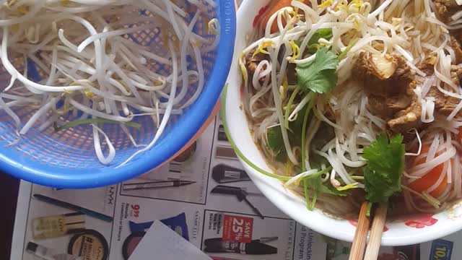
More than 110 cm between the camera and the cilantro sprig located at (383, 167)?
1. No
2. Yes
1
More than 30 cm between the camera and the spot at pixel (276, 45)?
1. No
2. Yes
2
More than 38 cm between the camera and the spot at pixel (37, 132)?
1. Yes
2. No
1
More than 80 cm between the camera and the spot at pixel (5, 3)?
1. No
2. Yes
1
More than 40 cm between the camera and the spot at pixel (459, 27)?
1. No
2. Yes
2
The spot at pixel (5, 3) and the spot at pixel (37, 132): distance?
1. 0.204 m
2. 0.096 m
2
